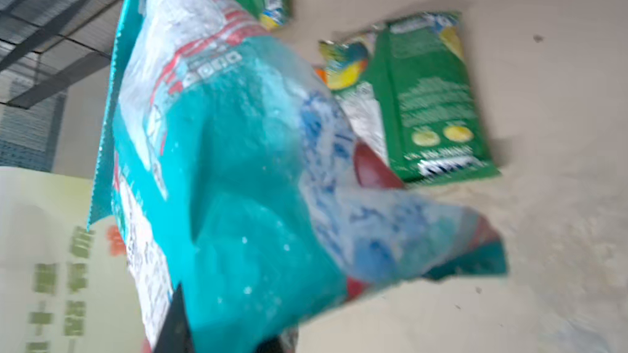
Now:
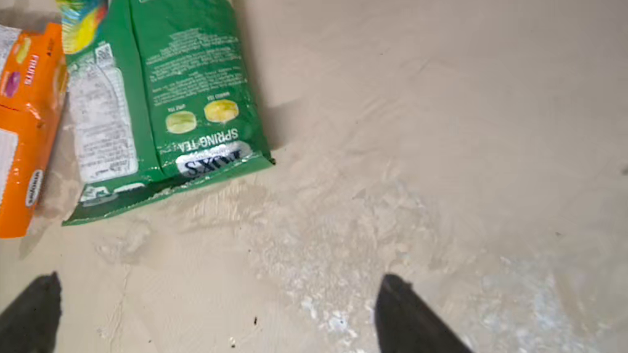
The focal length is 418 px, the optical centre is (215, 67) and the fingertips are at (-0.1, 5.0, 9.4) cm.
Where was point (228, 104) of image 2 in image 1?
[464, 129]
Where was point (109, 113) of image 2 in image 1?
[366, 129]
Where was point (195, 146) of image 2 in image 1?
[436, 155]
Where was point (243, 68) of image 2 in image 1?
[474, 108]
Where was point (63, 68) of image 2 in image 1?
[331, 98]
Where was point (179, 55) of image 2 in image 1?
[425, 93]
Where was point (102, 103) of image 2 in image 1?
[362, 121]
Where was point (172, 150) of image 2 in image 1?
[417, 157]
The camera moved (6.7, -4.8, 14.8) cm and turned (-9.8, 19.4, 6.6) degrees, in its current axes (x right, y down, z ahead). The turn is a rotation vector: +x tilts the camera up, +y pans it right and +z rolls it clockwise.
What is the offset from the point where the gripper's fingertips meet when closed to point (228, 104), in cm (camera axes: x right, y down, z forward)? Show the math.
In image 1: (464, 129)
Lens distortion: small
Corrected for the turn = (464, 129) rotated by (9.8, -19.4, -6.6) degrees = (299, 36)
Disparity in x = 299 - 228 = 71 px
Pixels from centre = 299 - 215 = 84 px
Depth = (focal length * move right - pixels from centre * move ahead) / disparity = (418 * 6.7 - 84 * 14.8) / 71 = (2800.6 - 1243.2) / 71 = 1557.4 / 71 = 21.9 cm
Right of the camera = (x - centre x) * depth / focal length = (228 - 215) * 21.9 / 418 = 0.7 cm
Down from the camera = (y - centre y) * depth / focal length = (104 - 67) * 21.9 / 418 = 1.9 cm
Offset = (right, down, depth) - fingertips = (0.7, 1.9, 21.9) - (-0.1, 5.0, 9.4) = (0.8, -3.1, 12.5) cm
If I closed now, would that point be between the fingertips? no
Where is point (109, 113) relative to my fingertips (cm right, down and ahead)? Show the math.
In image 1: (366, 129)
Lens distortion: small
Corrected for the turn = (366, 129) rotated by (9.8, -19.4, -6.6) degrees = (219, 46)
Disparity in x = 219 - 109 = 110 px
Pixels from centre = 219 - 215 = 4 px
Depth = (focal length * move right - pixels from centre * move ahead) / disparity = (418 * 6.7 - 4 * 14.8) / 110 = (2800.6 - 59.2) / 110 = 2741.4 / 110 = 24.9 cm
Right of the camera ≈ -6.4 cm
Down from the camera ≈ 2.6 cm
Offset = (right, down, depth) - fingertips = (-6.4, 2.6, 24.9) - (-0.1, 5.0, 9.4) = (-6.3, -2.4, 15.5) cm
If I closed now, would that point be between the fingertips? no
